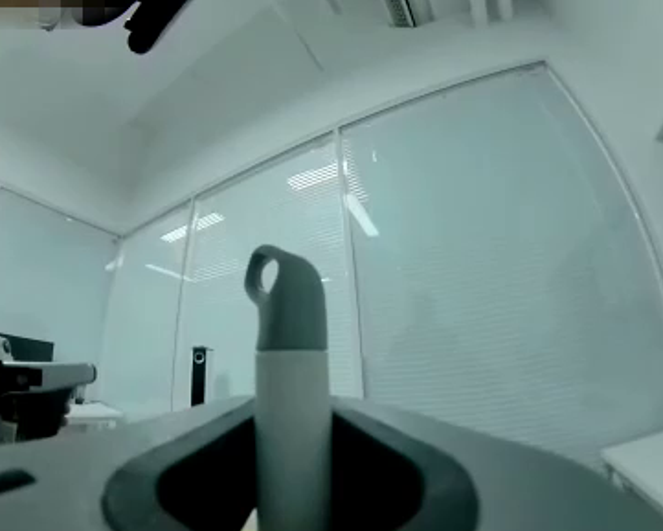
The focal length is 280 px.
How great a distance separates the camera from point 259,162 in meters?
1.627

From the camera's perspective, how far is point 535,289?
2.801 feet

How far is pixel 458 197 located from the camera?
1.064 metres

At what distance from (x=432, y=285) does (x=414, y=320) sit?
0.146 meters

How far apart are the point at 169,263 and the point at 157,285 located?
0.197 metres

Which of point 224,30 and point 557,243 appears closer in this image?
point 557,243

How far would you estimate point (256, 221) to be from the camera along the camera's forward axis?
1522mm

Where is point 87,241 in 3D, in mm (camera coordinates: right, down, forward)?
(-2224, -219, 1985)

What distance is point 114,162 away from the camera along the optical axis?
2.310m

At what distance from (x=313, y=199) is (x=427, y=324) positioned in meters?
0.812

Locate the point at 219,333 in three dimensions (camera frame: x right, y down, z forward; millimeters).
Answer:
(-603, 372, 1404)

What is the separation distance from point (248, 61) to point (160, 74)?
90.2cm

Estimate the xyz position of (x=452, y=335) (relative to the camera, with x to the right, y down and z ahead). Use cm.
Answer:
(42.9, 24.5, 93.6)

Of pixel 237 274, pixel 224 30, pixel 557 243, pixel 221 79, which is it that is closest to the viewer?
pixel 557 243

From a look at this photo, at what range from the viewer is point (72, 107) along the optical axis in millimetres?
1851

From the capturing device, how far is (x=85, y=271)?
75.80 inches

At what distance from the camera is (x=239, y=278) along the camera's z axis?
4.760ft

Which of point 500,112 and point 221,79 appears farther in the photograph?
point 221,79

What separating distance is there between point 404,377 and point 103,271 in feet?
8.675

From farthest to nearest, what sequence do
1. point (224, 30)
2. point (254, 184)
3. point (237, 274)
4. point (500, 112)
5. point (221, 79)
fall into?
point (221, 79)
point (224, 30)
point (254, 184)
point (237, 274)
point (500, 112)

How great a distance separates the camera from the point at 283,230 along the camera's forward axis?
140.8 cm

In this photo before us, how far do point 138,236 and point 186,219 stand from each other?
722 mm
